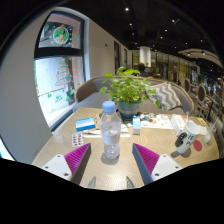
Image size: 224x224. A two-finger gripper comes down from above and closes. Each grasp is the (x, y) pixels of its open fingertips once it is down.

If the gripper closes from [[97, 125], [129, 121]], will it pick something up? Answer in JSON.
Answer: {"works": false, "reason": "misses"}

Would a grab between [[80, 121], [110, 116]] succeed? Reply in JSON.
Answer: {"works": false, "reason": "finger_hits_object"}

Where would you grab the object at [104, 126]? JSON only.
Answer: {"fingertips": [[97, 117], [122, 113]]}

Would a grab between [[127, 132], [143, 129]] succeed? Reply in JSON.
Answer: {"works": true}

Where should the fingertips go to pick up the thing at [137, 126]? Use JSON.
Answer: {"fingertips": [[128, 127], [142, 126]]}

